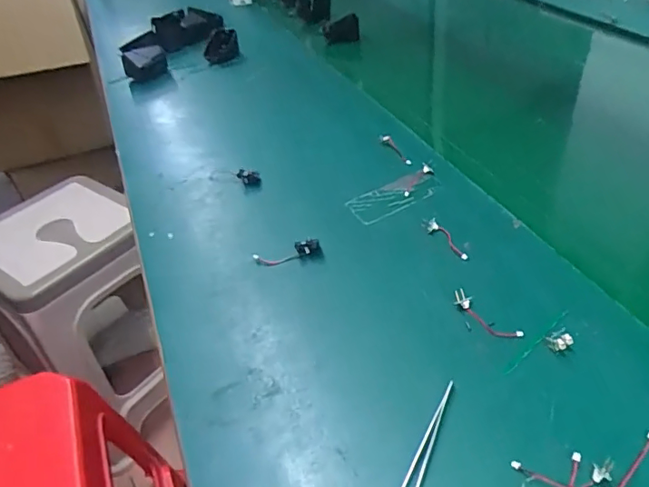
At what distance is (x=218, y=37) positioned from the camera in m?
1.061

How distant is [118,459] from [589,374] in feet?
3.667

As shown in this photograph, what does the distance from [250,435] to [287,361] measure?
0.221ft

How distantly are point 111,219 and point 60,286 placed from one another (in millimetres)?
321

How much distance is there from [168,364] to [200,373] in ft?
0.092

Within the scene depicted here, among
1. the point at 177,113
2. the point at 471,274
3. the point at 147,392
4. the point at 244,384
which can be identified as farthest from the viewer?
the point at 147,392

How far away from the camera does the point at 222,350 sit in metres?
0.413

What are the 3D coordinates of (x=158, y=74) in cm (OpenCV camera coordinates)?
(-31.6, -32.5, 100.0)

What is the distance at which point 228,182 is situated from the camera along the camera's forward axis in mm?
618

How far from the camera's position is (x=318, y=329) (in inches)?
16.81

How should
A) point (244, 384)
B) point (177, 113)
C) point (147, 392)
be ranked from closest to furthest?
1. point (244, 384)
2. point (177, 113)
3. point (147, 392)

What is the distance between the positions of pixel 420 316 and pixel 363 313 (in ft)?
0.163

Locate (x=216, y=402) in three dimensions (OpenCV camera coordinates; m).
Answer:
(-0.077, 0.115, 0.373)

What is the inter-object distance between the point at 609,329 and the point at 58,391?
73.4cm

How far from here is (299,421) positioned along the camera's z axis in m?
0.363

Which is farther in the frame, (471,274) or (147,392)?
(147,392)

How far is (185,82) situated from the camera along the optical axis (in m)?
0.981

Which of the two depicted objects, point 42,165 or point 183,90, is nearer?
point 183,90

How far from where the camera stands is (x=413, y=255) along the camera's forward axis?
47.7 centimetres

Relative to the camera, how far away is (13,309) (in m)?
1.072

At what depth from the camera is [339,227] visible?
52.9 cm

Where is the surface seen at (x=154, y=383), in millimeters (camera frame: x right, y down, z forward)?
(-385, 321, 1191)

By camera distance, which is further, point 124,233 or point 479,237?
point 124,233
